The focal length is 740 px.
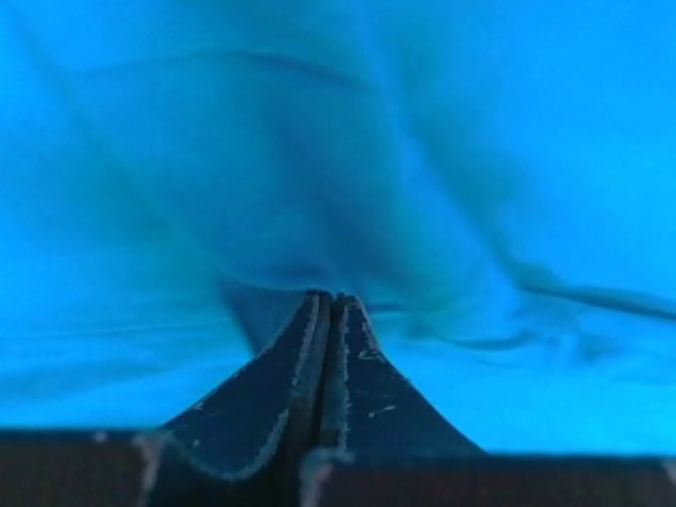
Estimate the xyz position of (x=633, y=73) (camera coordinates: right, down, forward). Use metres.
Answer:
(0.063, -0.038, 0.151)

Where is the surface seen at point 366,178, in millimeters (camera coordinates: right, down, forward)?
(6, -15, 145)

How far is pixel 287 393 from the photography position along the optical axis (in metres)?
0.09

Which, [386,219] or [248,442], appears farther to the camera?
[386,219]

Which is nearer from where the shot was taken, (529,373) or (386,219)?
(386,219)

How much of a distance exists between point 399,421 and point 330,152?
0.07 m

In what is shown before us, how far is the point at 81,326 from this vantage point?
0.510 ft

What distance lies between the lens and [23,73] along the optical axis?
0.12 m

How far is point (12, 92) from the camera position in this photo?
0.12 metres

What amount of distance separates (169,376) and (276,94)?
0.07 meters

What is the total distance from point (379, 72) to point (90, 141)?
0.171 ft

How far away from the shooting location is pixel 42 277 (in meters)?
0.14

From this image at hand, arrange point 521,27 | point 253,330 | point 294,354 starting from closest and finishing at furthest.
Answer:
1. point 294,354
2. point 521,27
3. point 253,330

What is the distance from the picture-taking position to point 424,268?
16.2 centimetres

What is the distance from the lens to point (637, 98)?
0.511ft

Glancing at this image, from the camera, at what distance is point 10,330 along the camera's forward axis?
15.2 cm

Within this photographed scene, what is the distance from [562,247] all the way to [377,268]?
0.05 metres

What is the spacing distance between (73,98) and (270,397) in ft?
0.21

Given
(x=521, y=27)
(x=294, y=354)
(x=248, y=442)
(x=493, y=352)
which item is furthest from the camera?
(x=493, y=352)

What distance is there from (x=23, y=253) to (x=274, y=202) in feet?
0.16

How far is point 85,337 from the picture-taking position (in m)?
0.16

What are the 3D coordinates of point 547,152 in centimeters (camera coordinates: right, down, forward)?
(4.7, -2.2, 16.0)

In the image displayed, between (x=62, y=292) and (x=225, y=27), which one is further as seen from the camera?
(x=62, y=292)
